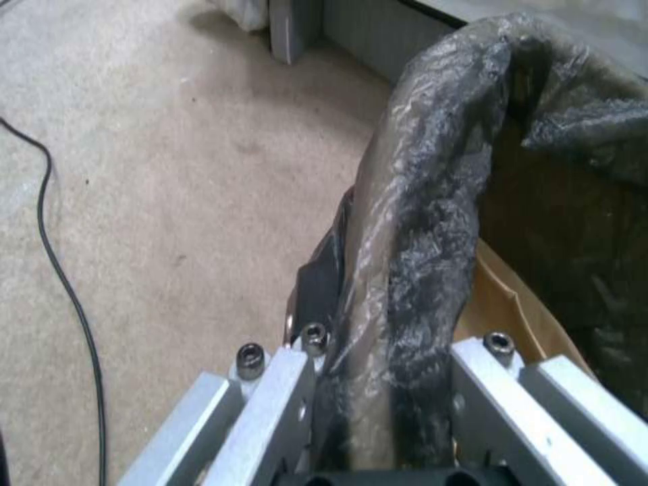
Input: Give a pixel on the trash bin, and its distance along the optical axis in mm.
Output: [419, 203], 105mm
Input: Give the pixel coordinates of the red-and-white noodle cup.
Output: Not in view
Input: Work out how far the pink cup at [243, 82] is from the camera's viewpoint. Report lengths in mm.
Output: Not found
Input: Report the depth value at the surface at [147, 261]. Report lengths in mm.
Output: 460mm
